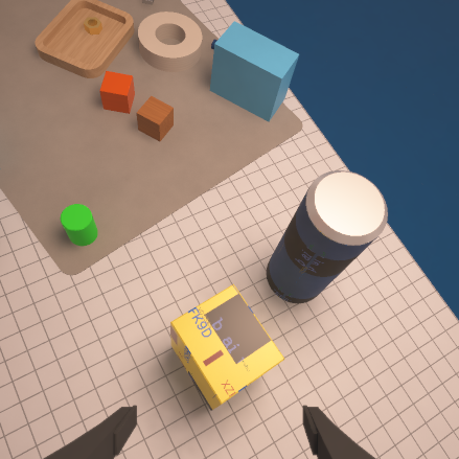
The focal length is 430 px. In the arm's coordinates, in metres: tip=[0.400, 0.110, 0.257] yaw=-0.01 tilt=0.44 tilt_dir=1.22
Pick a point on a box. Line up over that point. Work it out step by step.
Box: pixel (223, 346)
Spot straight below the gripper: (196, 425)
Error right in the image: about 0.012 m
Error up in the image: about 0.045 m
Image right, in the arm's axes = (cos(yaw), sin(yaw)) = (cos(-0.01), sin(-0.01)) = (1.000, -0.010)
Image up, in the arm's axes = (-sin(yaw), cos(yaw)) = (0.010, 1.000)
Move = error right * image right + error up * image up = 0.012 * (1.000, -0.010) + 0.045 * (0.010, 1.000) = (0.012, 0.045) m
Target = tip + move = (0.400, 0.110) + (0.012, 0.045) = (0.412, 0.155) m
Length of the move = sqrt(0.012^2 + 0.045^2) = 0.047 m
Already lined up (within 0.02 m)? 0.047 >= 0.02, so no
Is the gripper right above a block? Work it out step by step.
Block: pixel (155, 118)
Spot straight below the gripper: (196, 425)
Error right in the image: about -0.050 m
Error up in the image: about 0.266 m
Image right, in the arm's axes = (cos(yaw), sin(yaw)) = (cos(-0.01), sin(-0.01)) = (1.000, -0.010)
Image up, in the arm's axes = (-sin(yaw), cos(yaw)) = (0.010, 1.000)
Move = error right * image right + error up * image up = -0.050 * (1.000, -0.010) + 0.266 * (0.010, 1.000) = (-0.047, 0.267) m
Target = tip + move = (0.400, 0.110) + (-0.047, 0.267) = (0.353, 0.377) m
Length of the move = sqrt((-0.047)^2 + 0.267^2) = 0.271 m
Lined up (within 0.02 m)? 0.271 >= 0.02, so no
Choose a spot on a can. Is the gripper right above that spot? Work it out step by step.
Can: pixel (325, 234)
Spot straight below the gripper: (196, 425)
Error right in the image: about 0.067 m
Error up in the image: about 0.104 m
Image right, in the arm's axes = (cos(yaw), sin(yaw)) = (cos(-0.01), sin(-0.01)) = (1.000, -0.010)
Image up, in the arm's axes = (-sin(yaw), cos(yaw)) = (0.010, 1.000)
Move = error right * image right + error up * image up = 0.067 * (1.000, -0.010) + 0.104 * (0.010, 1.000) = (0.068, 0.103) m
Target = tip + move = (0.400, 0.110) + (0.068, 0.103) = (0.468, 0.213) m
Length of the move = sqrt(0.068^2 + 0.103^2) = 0.123 m
Lined up (within 0.02 m)? 0.123 >= 0.02, so no
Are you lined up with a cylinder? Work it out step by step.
Cylinder: pixel (79, 224)
Spot straight below the gripper: (196, 425)
Error right in the image: about -0.100 m
Error up in the image: about 0.148 m
Image right, in the arm's axes = (cos(yaw), sin(yaw)) = (cos(-0.01), sin(-0.01)) = (1.000, -0.010)
Image up, in the arm's axes = (-sin(yaw), cos(yaw)) = (0.010, 1.000)
Move = error right * image right + error up * image up = -0.100 * (1.000, -0.010) + 0.148 * (0.010, 1.000) = (-0.099, 0.149) m
Target = tip + move = (0.400, 0.110) + (-0.099, 0.149) = (0.301, 0.259) m
Length of the move = sqrt((-0.099)^2 + 0.149^2) = 0.179 m
Lined up (within 0.02 m)? 0.179 >= 0.02, so no
